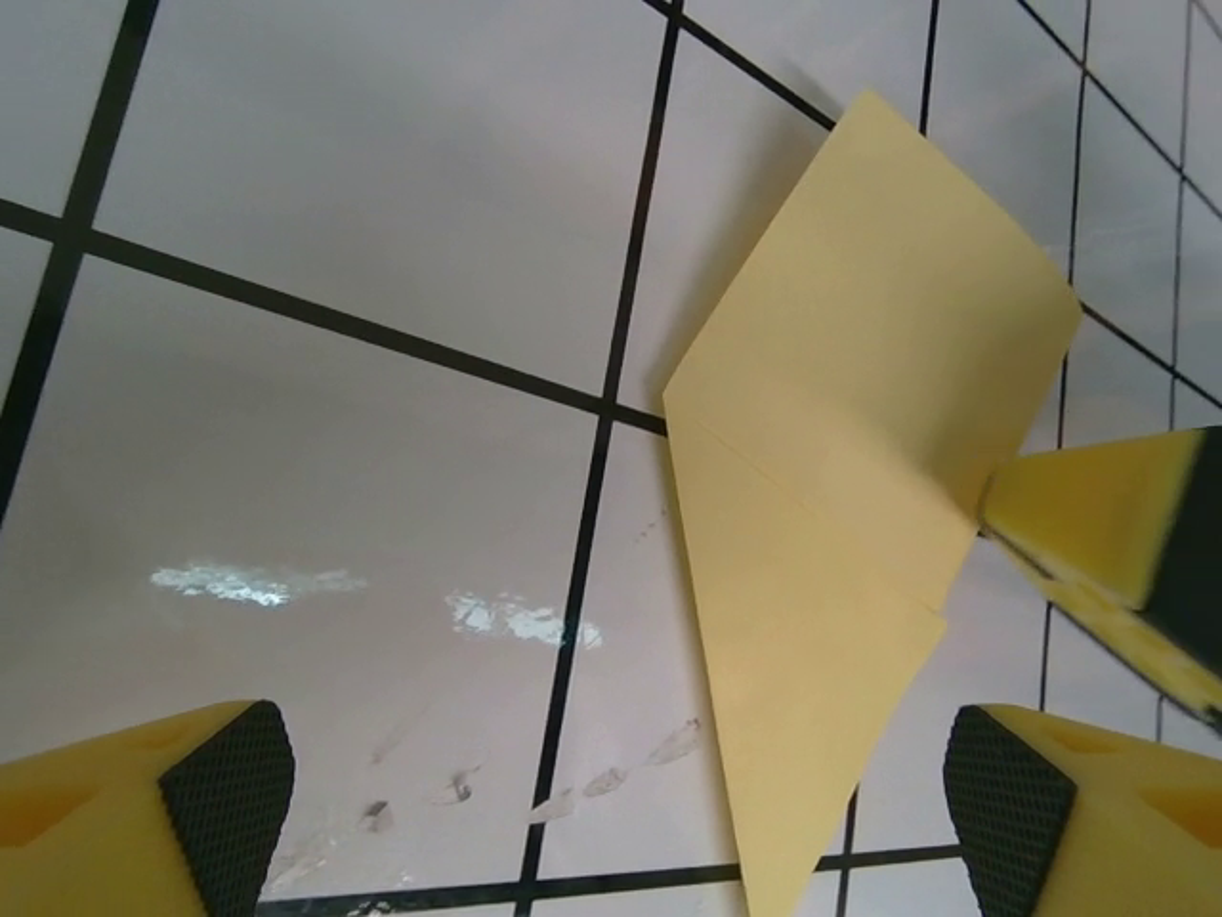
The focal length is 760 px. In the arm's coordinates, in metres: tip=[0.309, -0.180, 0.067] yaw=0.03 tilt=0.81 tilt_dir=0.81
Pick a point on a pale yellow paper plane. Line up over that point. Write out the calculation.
Pale yellow paper plane: pixel (871, 363)
Spot straight below the gripper: (427, 664)
Offset right in the picture: about 0.116 m
Offset up in the picture: about 0.068 m
Picture right, in the arm's axes = (cos(yaw), sin(yaw)) = (cos(0.03), sin(0.03)) = (1.000, 0.030)
Picture up, in the arm's axes = (-sin(yaw), cos(yaw)) = (-0.030, 1.000)
Move = offset right * picture right + offset up * picture up = 0.116 * (1.000, 0.030) + 0.068 * (-0.030, 1.000) = (0.114, 0.071) m
Goal = tip + move = (0.309, -0.180) + (0.114, 0.071) = (0.423, -0.109) m
Length of the move = sqrt(0.114^2 + 0.071^2) = 0.134 m
Already lined up (within 0.02 m)? 0.134 >= 0.02, so no
